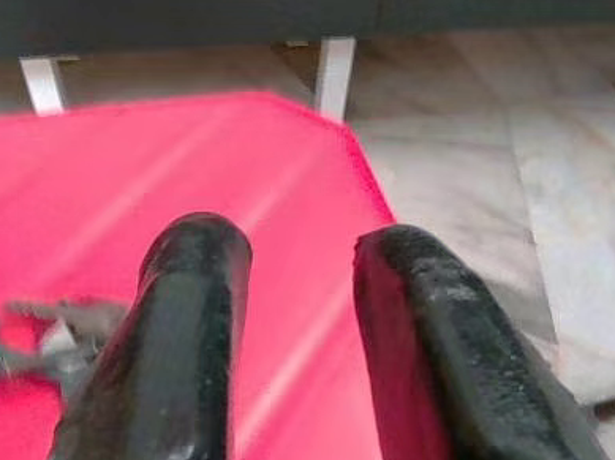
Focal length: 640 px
(1) Distance of the keys @ (68, 361) from the lens?
Solution: 8.1 in.
(2) What is the distance between the camera and the point at (354, 114)?
Solution: 41.5 in.
(3) Give me the depth of the point at (135, 176).
Solution: 11.8 in.
(4) So how far is the keys @ (68, 361) from the point at (299, 354)?
Solution: 3.0 in.
